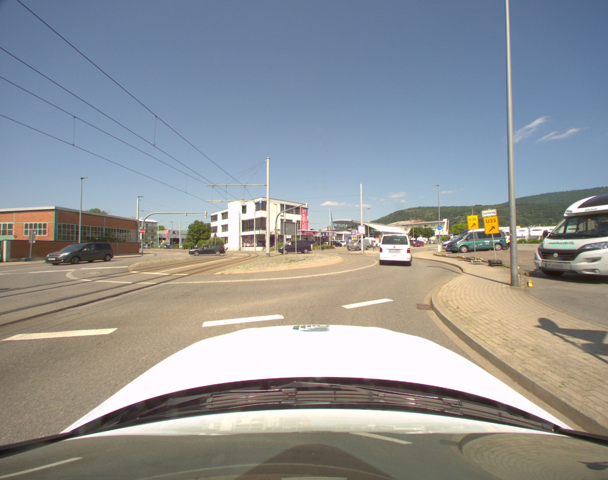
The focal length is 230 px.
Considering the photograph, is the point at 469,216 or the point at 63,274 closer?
the point at 63,274

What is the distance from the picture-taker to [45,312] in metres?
5.08

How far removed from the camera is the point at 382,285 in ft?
25.4

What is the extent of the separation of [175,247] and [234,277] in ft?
256

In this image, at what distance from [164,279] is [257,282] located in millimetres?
4618

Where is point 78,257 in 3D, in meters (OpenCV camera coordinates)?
(-18.46, 1.53, 18.32)

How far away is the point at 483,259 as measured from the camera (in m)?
14.8

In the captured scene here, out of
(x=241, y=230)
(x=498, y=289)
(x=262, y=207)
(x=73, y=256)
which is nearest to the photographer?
(x=498, y=289)

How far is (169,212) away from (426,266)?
34.9m

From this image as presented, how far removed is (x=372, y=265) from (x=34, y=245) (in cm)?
3147

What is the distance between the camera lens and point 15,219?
83.6 feet

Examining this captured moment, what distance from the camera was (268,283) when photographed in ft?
27.4

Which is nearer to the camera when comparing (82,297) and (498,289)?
(498,289)

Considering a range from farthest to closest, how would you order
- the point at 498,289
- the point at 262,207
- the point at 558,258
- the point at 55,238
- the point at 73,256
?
1. the point at 262,207
2. the point at 55,238
3. the point at 73,256
4. the point at 558,258
5. the point at 498,289

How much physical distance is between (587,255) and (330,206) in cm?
3774

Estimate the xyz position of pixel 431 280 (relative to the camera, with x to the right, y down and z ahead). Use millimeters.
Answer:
(4630, 1562, 8582)

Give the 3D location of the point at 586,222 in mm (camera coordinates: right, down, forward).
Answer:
(9821, -551, 8045)

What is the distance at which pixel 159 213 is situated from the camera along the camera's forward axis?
33.6 metres

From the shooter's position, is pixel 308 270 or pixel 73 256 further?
pixel 73 256

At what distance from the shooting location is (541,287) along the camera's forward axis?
610 cm

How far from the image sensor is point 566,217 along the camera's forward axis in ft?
26.4

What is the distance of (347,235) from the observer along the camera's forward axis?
70312 mm

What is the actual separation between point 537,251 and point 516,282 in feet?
7.78
